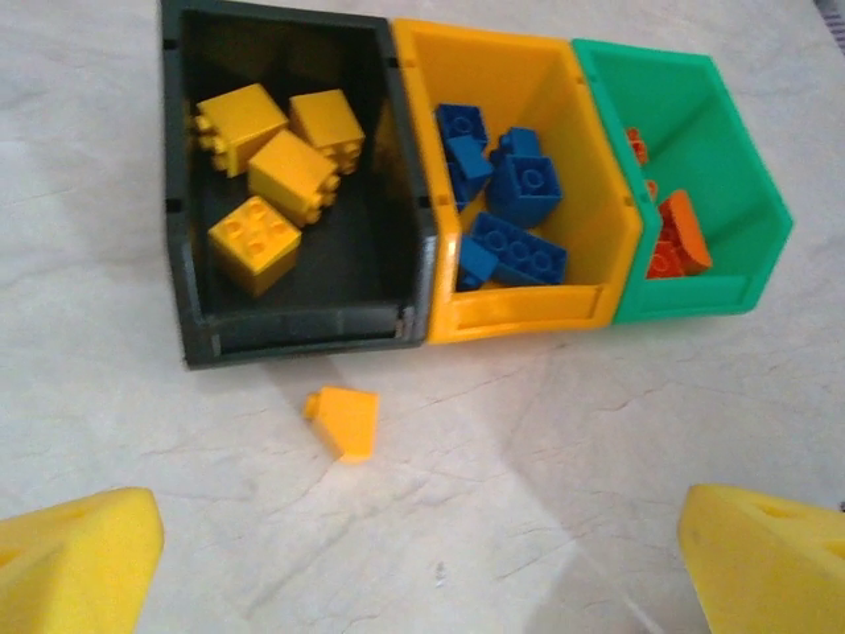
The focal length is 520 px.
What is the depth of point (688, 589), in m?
0.300
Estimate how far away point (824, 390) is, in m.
0.388
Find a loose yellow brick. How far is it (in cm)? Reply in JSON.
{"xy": [343, 420], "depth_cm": 25.0}
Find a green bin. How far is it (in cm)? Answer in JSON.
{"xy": [687, 297], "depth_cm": 32.9}
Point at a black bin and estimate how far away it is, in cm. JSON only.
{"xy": [304, 332], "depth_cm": 25.5}
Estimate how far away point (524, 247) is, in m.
0.324
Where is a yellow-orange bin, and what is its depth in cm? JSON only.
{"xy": [528, 315], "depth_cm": 29.4}
